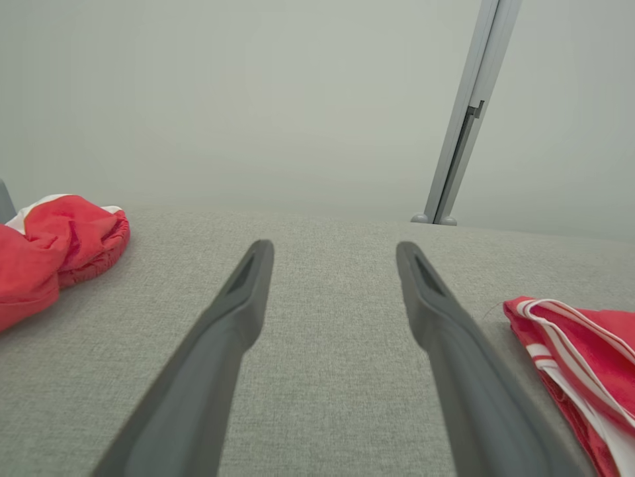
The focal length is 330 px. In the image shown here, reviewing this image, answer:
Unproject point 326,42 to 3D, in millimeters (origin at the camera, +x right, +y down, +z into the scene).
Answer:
(15, -352, 566)

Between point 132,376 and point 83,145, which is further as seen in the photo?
point 83,145

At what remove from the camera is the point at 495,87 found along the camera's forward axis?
0.585 metres

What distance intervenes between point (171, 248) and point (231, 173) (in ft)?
1.307

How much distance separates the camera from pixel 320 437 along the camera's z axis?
0.609 feet

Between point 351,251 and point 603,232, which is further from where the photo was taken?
point 603,232

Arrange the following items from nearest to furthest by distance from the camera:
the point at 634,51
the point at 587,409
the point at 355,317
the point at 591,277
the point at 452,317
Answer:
the point at 452,317 < the point at 587,409 < the point at 355,317 < the point at 591,277 < the point at 634,51

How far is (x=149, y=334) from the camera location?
24.0 centimetres

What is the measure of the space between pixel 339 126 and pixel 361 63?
0.402 ft

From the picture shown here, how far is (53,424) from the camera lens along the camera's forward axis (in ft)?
0.609

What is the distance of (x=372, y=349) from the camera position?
23.6cm

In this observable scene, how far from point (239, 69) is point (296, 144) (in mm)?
170

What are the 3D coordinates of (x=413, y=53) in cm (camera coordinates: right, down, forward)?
(17.4, -33.9, 56.5)

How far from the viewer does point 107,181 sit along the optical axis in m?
0.730

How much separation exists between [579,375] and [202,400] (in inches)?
9.07

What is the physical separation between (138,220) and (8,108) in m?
0.541

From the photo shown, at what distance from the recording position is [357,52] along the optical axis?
570 mm

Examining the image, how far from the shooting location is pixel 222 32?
568 mm

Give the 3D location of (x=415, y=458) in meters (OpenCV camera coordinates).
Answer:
(0.055, 0.123, 0.177)

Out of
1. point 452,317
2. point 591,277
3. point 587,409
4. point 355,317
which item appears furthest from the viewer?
point 591,277

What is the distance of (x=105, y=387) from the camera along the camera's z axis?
20.5 cm

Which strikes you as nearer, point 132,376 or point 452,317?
point 452,317

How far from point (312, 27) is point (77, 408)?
607 mm
